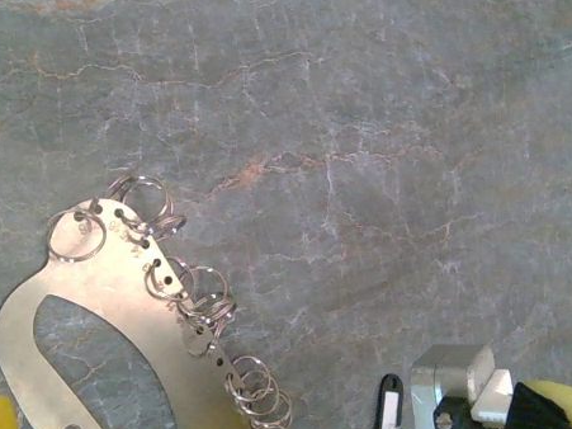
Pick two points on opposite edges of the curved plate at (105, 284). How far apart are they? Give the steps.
Real span ≈ 7.5 cm
Edge pixels: (30, 420), (185, 324)
Span in the image = √((185 - 30)² + (420 - 324)²) = 182 px
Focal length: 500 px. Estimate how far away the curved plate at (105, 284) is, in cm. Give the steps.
Distance from the camera = focal length · real span / span in the image = 500 · 7.5 / 182 = 20.6 cm
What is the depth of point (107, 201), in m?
0.216
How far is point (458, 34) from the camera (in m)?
0.414
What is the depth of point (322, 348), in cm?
29.4
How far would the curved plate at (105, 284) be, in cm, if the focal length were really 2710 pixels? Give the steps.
Distance from the camera = focal length · real span / span in the image = 2710 · 7.5 / 182 = 111.7 cm
